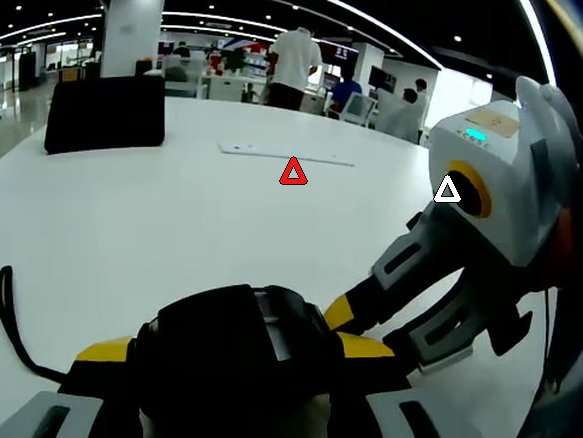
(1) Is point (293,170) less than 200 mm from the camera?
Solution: no
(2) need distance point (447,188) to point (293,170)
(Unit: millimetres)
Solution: 301
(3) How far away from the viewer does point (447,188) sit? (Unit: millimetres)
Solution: 127
